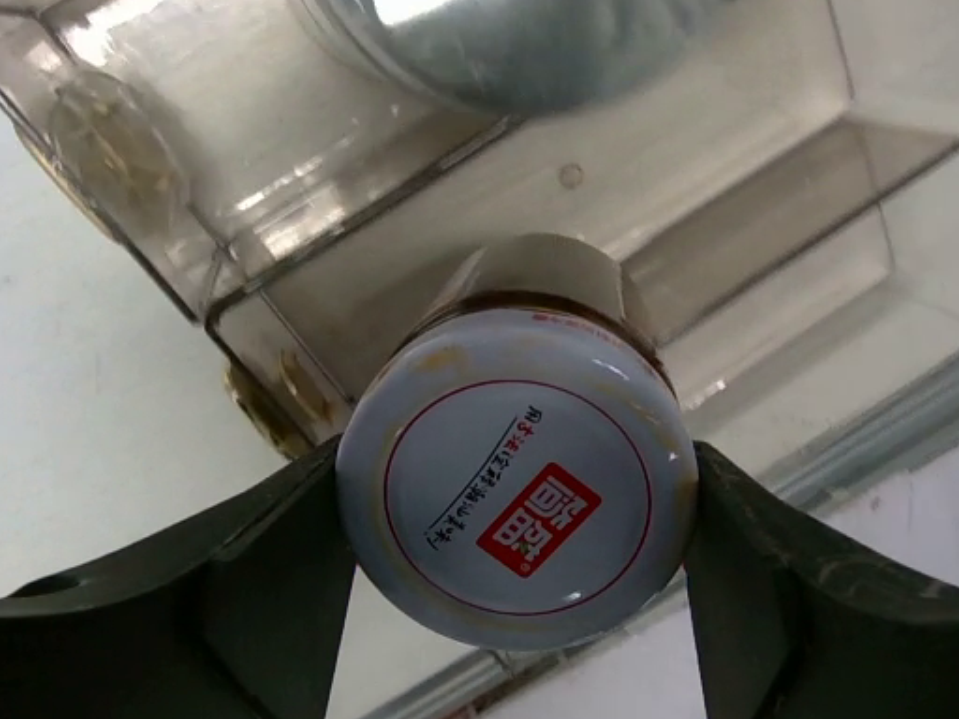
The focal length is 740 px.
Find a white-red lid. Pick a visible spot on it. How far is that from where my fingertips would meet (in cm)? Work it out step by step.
Where the fingertips would meet: pixel (521, 455), depth ≈ 14.9 cm
White-red lid: pixel (517, 457), depth ≈ 11.5 cm
Forward = object depth − fingertip depth = 11.5 − 14.9 = -3.4 cm
Right of the fingertips ≈ 0.1 cm
Down from the fingertips ≈ -0.3 cm
Straight-line distance = √(forward² + right² + down²) = √((-3.4)² + 0.1² + (-0.3)²) = 3.4 cm
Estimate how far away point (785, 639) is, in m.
0.078
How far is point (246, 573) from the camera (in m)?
0.090
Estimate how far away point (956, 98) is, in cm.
29.4
